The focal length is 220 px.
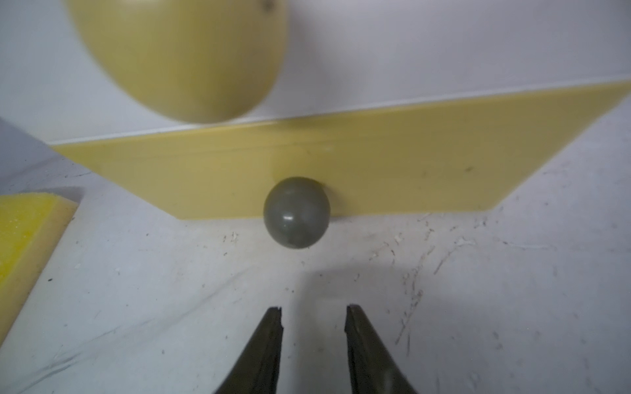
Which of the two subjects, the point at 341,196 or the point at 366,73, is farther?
the point at 341,196

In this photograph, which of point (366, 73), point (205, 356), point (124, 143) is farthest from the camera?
point (205, 356)

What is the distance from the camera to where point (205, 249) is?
13.8cm

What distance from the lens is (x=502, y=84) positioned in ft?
0.183

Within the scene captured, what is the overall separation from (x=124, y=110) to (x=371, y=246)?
0.381 ft

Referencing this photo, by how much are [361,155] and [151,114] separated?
69 millimetres

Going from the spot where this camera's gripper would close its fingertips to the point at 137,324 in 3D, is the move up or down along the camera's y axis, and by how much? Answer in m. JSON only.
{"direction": "down", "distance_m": 0.019}

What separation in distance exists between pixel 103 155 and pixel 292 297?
0.102 meters

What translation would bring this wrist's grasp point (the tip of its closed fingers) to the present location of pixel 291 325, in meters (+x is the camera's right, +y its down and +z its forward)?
(-0.011, 0.011, 0.015)

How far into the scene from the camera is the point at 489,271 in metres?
0.105

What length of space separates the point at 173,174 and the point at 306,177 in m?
0.058

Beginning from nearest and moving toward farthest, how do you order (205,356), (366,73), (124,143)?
(366,73) → (124,143) → (205,356)

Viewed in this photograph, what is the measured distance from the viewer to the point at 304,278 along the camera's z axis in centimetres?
11.9

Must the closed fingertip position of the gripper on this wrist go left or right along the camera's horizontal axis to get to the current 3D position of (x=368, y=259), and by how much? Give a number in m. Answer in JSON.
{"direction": "right", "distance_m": 0.029}

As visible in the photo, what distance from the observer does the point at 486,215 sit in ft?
0.382

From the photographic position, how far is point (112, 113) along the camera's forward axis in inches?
2.75

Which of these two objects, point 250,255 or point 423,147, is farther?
point 250,255

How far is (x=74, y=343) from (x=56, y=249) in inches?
2.85

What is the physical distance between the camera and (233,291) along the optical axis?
12.3 centimetres

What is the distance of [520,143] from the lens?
72 millimetres

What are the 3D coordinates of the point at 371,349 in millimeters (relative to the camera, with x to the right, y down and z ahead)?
(19, 45, 68)

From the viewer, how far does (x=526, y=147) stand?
0.240ft

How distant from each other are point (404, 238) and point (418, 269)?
0.051ft

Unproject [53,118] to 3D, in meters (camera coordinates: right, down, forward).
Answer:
(-0.086, -0.023, 0.073)

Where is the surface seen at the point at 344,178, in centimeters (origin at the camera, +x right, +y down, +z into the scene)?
(1.4, -0.5, 9.2)

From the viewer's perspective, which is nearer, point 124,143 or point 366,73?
point 366,73

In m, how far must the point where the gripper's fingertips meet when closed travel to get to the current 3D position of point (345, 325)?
0.020
